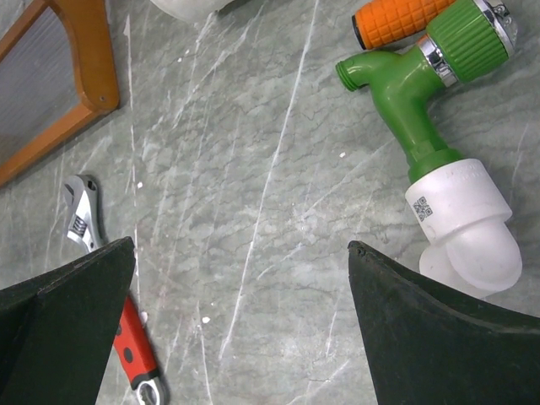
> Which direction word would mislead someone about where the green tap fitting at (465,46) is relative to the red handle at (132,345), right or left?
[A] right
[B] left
[B]
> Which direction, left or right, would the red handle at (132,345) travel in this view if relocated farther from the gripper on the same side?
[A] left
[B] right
[A]
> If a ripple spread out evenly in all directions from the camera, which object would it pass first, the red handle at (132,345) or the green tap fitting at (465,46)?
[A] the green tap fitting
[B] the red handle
[A]
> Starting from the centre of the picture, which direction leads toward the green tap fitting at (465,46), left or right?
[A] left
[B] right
[B]
